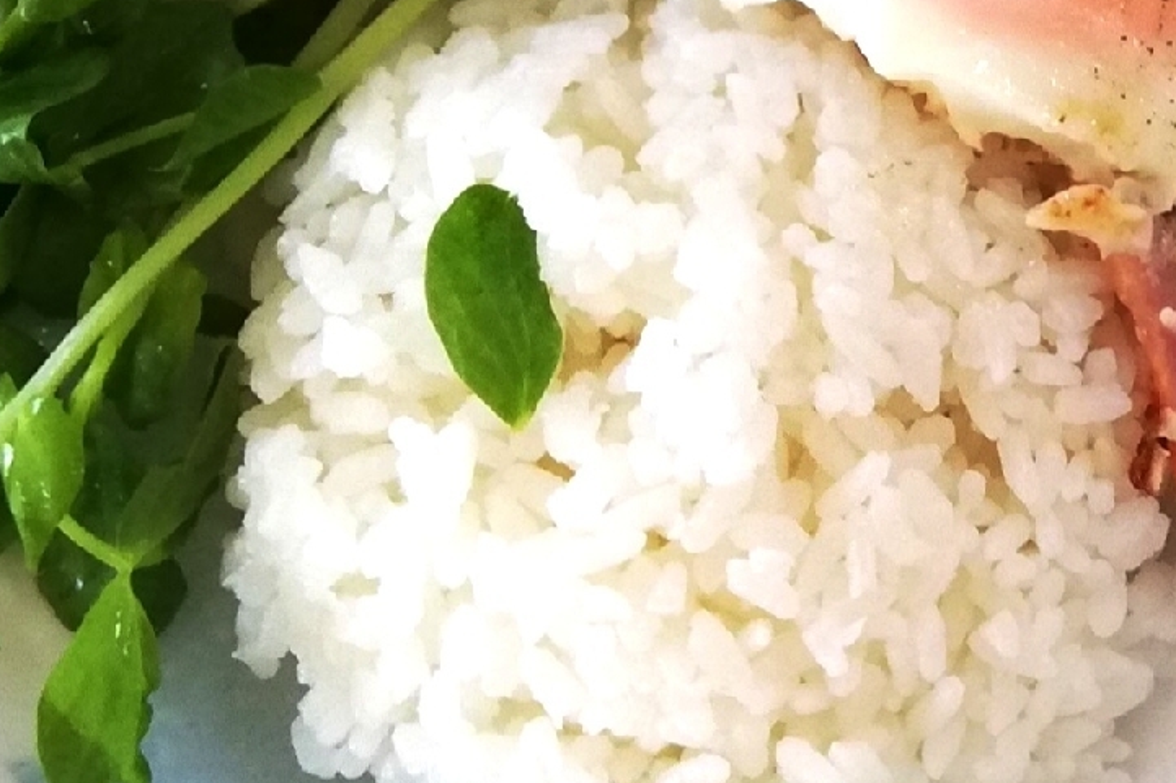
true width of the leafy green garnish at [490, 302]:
1.0 cm
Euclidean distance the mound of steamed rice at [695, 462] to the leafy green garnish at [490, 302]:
2.5 cm
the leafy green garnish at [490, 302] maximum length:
2.0 cm
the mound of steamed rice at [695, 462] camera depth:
27.2 cm
